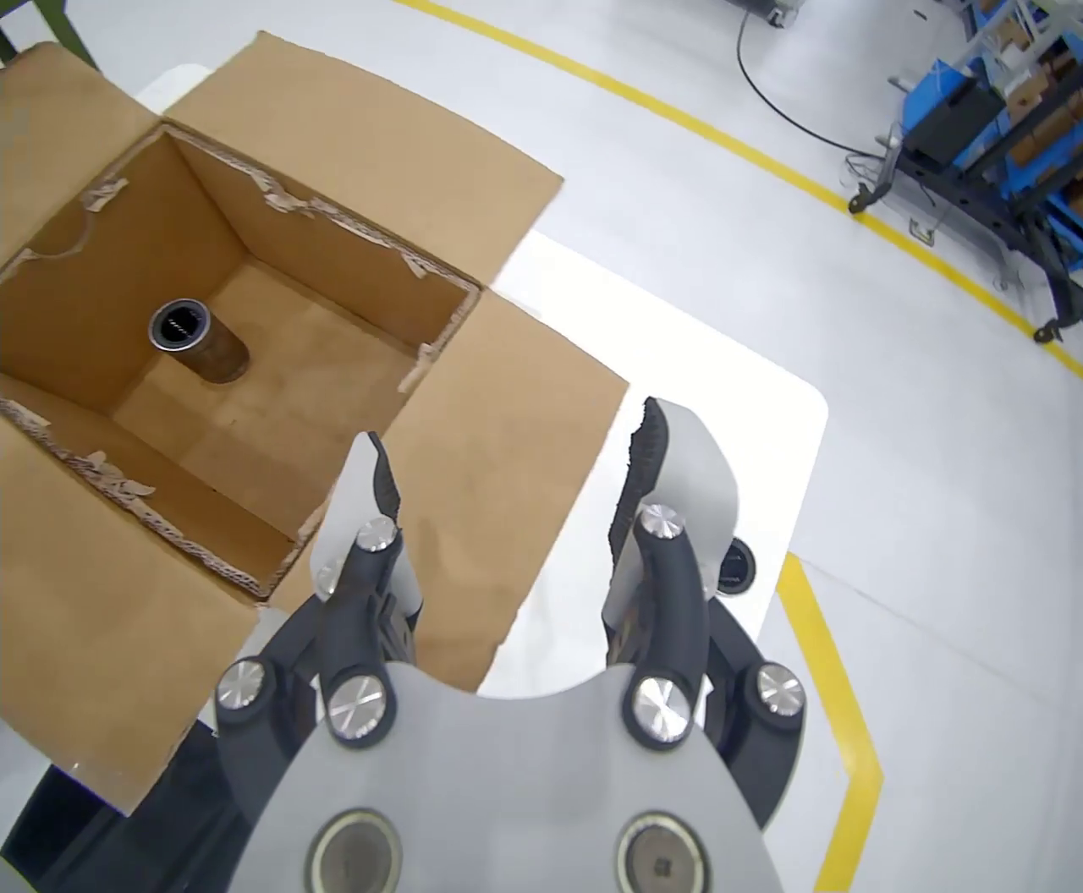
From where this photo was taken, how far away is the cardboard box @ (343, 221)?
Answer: 28.6 cm
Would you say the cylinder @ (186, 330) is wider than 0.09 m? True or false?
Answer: False
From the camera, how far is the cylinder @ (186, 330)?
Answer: 35.2 cm
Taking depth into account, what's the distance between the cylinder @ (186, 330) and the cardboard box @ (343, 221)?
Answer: 19.7 cm
